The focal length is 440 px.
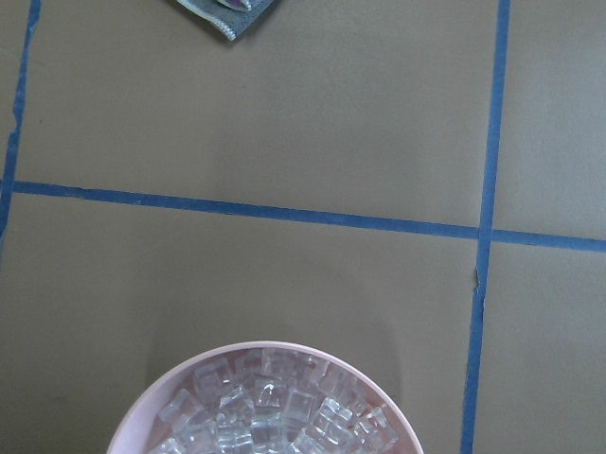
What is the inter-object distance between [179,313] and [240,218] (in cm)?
9.3

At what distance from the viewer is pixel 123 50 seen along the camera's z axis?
0.376 m

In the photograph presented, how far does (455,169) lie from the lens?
36.6 centimetres

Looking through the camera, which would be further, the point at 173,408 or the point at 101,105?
the point at 101,105

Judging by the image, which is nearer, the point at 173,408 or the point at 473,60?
the point at 173,408

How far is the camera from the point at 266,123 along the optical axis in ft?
1.217

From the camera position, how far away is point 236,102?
1.222 ft

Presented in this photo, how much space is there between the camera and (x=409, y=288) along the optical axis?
0.361 meters

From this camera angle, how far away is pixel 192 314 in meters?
0.362

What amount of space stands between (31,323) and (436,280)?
13.32 inches

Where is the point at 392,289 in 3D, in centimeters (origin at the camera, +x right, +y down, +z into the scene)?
(7.3, 5.3, 36.1)

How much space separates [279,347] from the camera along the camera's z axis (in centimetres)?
26.6

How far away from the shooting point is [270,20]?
0.376 m

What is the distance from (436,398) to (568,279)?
0.479 ft

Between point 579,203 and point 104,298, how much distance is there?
1.319ft

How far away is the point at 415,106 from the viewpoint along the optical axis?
37.0 centimetres

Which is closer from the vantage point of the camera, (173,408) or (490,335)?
(173,408)

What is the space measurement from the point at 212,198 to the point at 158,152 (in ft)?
0.198

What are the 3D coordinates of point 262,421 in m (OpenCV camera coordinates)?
(-0.029, 0.136, 0.304)

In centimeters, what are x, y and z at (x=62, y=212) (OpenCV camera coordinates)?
(-20.4, -1.1, 36.9)

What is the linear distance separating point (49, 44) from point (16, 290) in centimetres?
21.3
